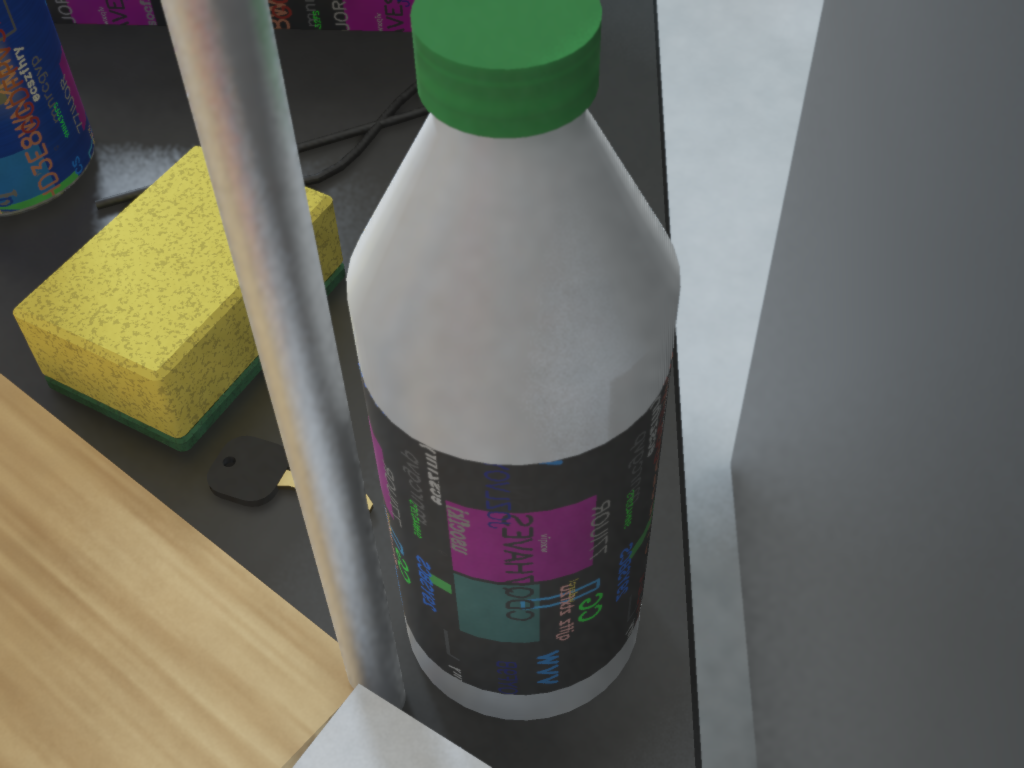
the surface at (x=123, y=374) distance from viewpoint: 35 cm
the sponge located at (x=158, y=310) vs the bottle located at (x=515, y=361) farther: The sponge
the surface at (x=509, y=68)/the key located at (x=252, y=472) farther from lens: The key located at (x=252, y=472)
